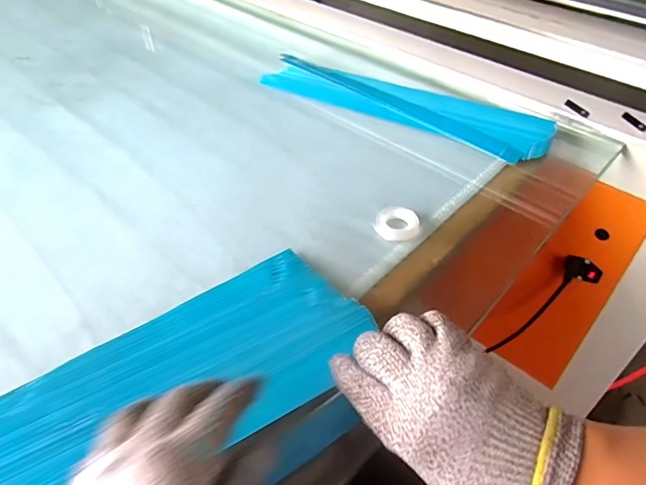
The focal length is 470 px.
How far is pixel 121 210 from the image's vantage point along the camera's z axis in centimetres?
51.2

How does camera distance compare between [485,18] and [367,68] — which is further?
[367,68]

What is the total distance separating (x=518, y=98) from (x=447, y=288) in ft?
1.08

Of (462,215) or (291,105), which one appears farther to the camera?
(291,105)

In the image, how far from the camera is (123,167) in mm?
563

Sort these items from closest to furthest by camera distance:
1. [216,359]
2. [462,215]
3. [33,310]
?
1. [216,359]
2. [33,310]
3. [462,215]

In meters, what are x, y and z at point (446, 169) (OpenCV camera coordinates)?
(0.149, -0.088, 0.549)

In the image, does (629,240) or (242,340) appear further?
(629,240)

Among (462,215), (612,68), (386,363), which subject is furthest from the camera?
(612,68)

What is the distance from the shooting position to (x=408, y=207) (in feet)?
1.64

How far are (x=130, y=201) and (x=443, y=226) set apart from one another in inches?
13.11

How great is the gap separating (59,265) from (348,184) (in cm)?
29.5

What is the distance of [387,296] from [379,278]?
0.75 inches

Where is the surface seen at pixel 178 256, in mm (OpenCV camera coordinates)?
(-137, 13, 469)

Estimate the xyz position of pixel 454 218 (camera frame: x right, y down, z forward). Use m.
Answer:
(0.142, -0.025, 0.491)

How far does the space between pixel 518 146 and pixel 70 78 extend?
2.127 feet

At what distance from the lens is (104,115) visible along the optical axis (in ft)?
2.15

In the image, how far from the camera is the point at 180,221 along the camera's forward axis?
500mm

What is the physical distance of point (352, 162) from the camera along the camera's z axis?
564 mm

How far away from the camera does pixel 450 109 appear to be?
62.4 centimetres

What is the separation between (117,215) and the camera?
1.665 ft

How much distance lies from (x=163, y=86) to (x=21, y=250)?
0.35 meters

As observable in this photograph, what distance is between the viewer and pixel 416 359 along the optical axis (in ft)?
0.82
